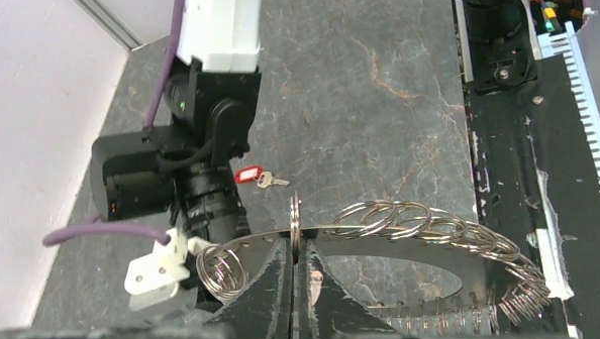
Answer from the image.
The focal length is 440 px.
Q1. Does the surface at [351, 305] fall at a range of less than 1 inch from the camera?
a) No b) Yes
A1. a

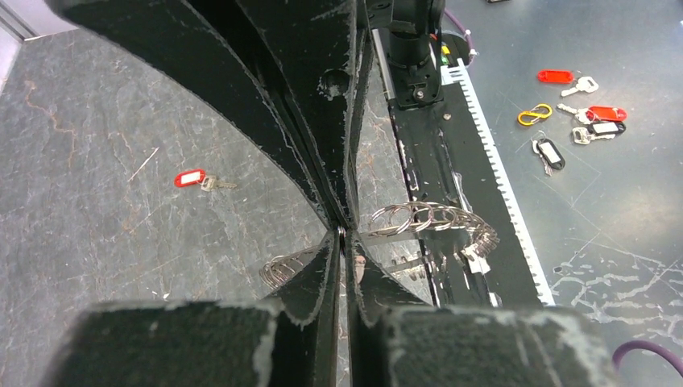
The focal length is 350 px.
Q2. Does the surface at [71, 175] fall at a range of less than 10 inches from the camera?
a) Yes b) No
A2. b

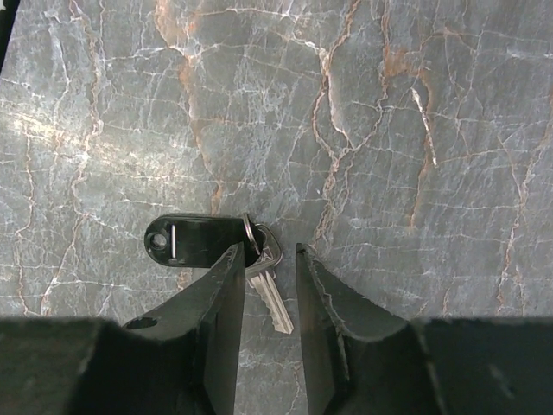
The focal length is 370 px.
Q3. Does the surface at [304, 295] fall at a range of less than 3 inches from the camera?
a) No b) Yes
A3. a

